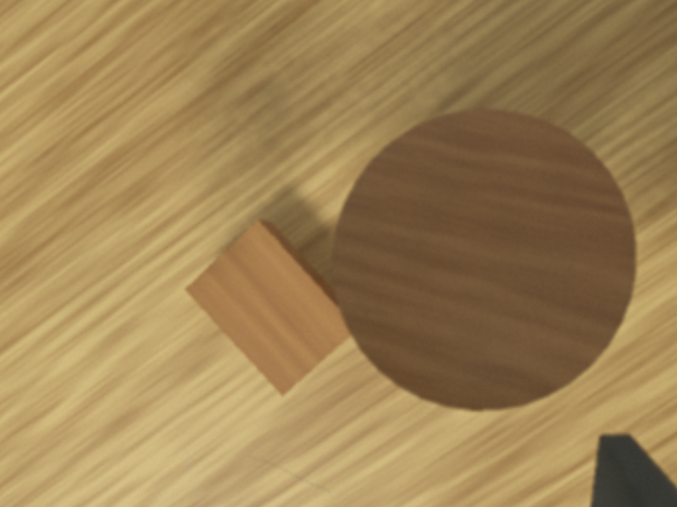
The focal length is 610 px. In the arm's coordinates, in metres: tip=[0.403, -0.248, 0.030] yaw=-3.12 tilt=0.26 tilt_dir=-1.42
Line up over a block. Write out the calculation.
Block: pixel (272, 305)
Spot straight below the gripper: (322, 380)
Error right in the picture ≈ -0.011 m
Error up in the picture ≈ 0.025 m
Picture right, in the arm's axes = (cos(yaw), sin(yaw)) = (cos(-3.12), sin(-3.12)) = (-1.000, -0.022)
Picture up, in the arm's axes = (-sin(yaw), cos(yaw)) = (0.022, -1.000)
Move = error right × picture right + error up × picture up = -0.011 × (-1.000, -0.022) + 0.025 × (0.022, -1.000) = (0.012, -0.025) m
New position = tip + move = (0.403, -0.248) + (0.012, -0.025) = (0.415, -0.273) m
Distance to move = √(0.012² + (-0.025)²) = 0.028 m
Lined up to begin with (within 0.02 m)? 0.028 ≥ 0.02, so no
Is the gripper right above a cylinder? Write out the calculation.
Cylinder: pixel (483, 259)
Spot straight below the gripper: (322, 380)
Error right in the picture ≈ 0.038 m
Error up in the picture ≈ 0.037 m
Picture right, in the arm's axes = (cos(yaw), sin(yaw)) = (cos(-3.12), sin(-3.12)) = (-1.000, -0.022)
Picture up, in the arm's axes = (-sin(yaw), cos(yaw)) = (0.022, -1.000)
Move = error right × picture right + error up × picture up = 0.038 × (-1.000, -0.022) + 0.037 × (0.022, -1.000) = (-0.037, -0.038) m
New position = tip + move = (0.403, -0.248) + (-0.037, -0.038) = (0.366, -0.286) m
Distance to move = √((-0.037)² + (-0.038)²) = 0.053 m
Lined up (within 0.02 m)? 0.053 ≥ 0.02, so no
